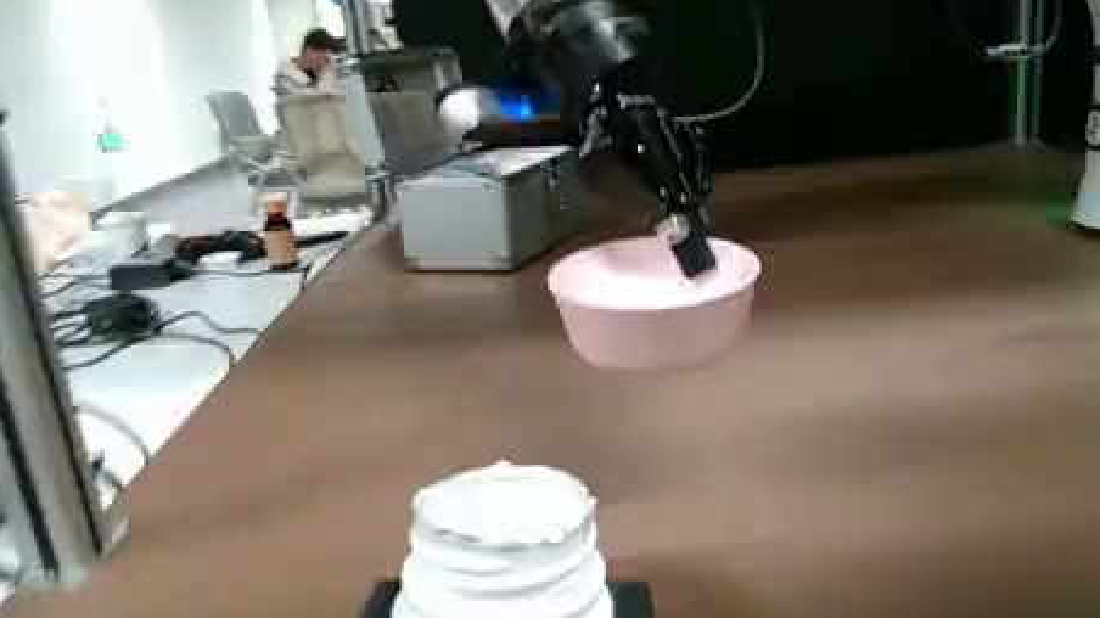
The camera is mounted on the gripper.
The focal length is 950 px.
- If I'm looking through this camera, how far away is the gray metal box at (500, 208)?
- Maybe 1.156 m.
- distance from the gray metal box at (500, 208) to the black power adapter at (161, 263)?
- Roughly 0.532 m in a straight line.
